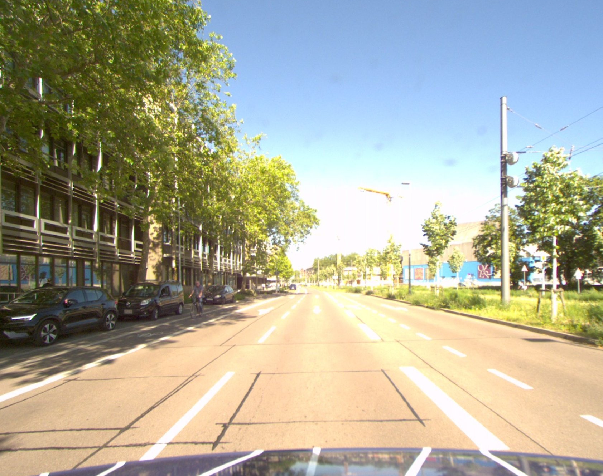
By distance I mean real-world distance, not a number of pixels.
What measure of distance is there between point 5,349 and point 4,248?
12764mm

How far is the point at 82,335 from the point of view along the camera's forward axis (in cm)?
1128

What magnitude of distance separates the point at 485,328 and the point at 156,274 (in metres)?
29.4

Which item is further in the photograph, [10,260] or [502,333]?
[10,260]

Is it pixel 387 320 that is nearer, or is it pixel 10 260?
pixel 387 320

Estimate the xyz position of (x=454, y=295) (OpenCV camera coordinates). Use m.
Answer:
(9.31, 3.53, 18.97)

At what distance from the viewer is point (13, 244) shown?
19.4 meters

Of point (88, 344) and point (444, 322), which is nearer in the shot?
point (88, 344)

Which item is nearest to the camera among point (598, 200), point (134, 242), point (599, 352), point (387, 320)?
point (599, 352)

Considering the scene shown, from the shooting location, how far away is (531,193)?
10553 millimetres

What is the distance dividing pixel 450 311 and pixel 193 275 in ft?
104

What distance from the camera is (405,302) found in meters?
21.7

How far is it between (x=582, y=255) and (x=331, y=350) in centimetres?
4893

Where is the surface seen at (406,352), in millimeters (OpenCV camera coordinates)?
(2518, 2707, 7309)

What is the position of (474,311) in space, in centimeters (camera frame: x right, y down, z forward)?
(742, 317, 1327)

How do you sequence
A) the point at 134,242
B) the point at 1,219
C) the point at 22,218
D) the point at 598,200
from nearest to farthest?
the point at 1,219 < the point at 22,218 < the point at 134,242 < the point at 598,200

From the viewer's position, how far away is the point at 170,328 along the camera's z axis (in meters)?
12.9

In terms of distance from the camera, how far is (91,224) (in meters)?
29.0

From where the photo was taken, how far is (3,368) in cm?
728

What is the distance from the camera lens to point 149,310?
14.2m

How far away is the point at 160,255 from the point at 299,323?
23.1 m

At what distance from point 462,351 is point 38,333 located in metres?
10.8

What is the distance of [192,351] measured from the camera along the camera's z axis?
8194mm
